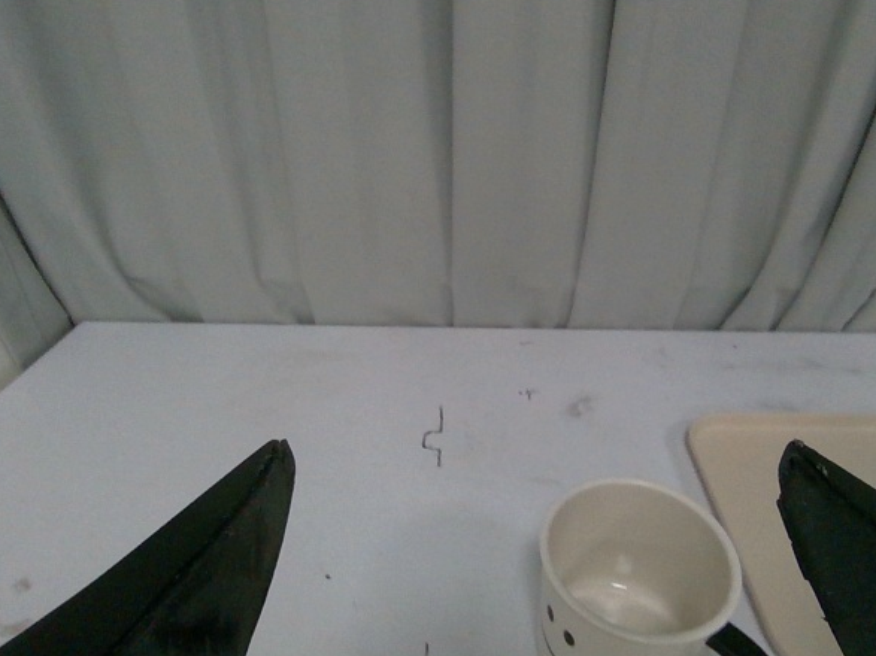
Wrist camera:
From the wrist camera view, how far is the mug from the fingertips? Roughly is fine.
0.31 metres.

